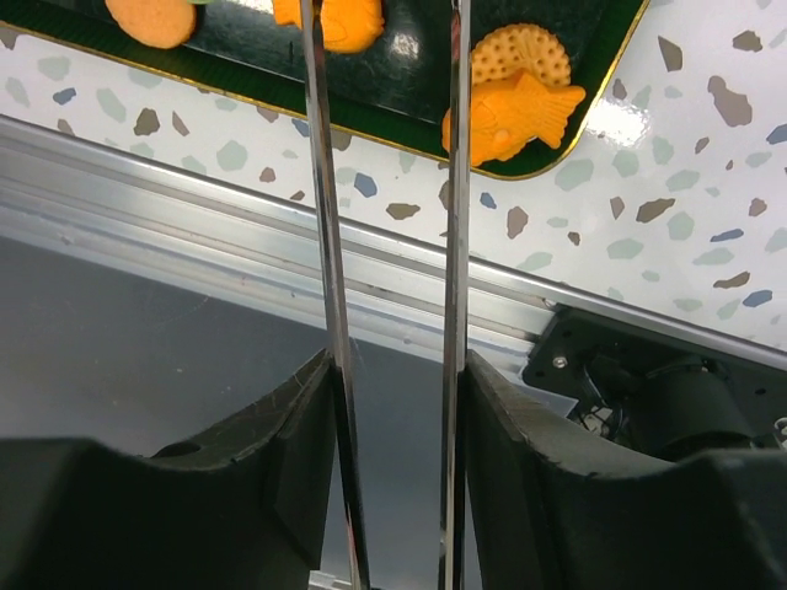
[request] If you read the photo like a line of English text, does the orange cookie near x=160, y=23 come after or before the middle?
A) after B) before
[reply] B) before
[request] Taking min over x of the image's centre point and the orange cookie, which would be picked, the object or the centre?
A) the centre B) the object
[reply] B) the object
